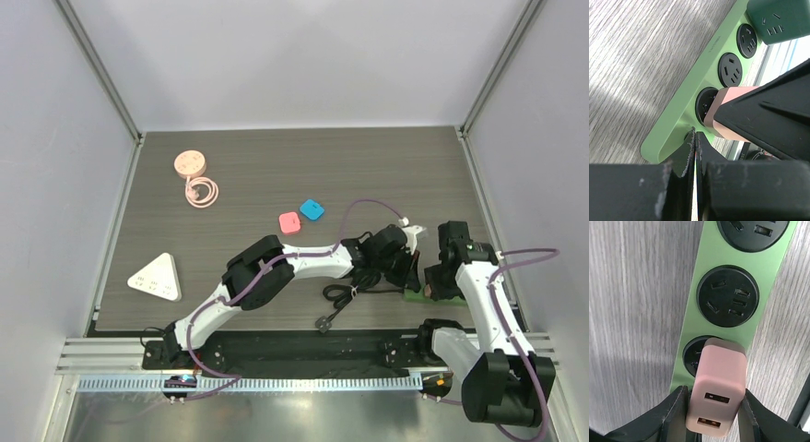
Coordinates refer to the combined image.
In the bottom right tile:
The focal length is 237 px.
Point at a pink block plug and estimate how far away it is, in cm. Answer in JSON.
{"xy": [717, 387], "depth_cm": 11.9}
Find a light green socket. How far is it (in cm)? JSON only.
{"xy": [695, 323], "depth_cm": 14.9}
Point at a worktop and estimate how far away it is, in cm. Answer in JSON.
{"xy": [602, 311], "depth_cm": 18.0}
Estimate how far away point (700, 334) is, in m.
0.153
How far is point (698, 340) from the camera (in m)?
0.153
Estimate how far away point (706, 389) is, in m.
0.120
